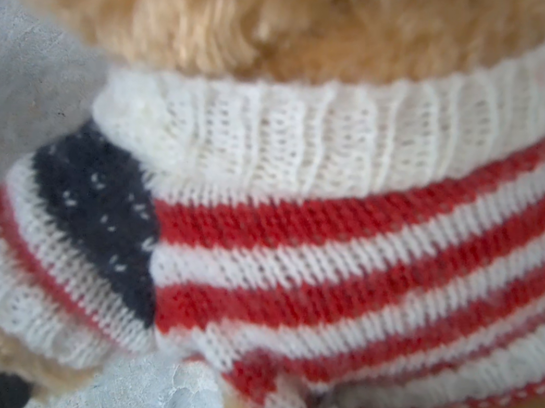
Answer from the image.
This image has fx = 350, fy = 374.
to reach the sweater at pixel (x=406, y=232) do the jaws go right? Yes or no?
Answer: Yes
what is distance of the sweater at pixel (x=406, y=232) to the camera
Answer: ~6.1 centimeters
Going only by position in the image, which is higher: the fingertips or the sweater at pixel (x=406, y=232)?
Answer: The sweater at pixel (x=406, y=232)
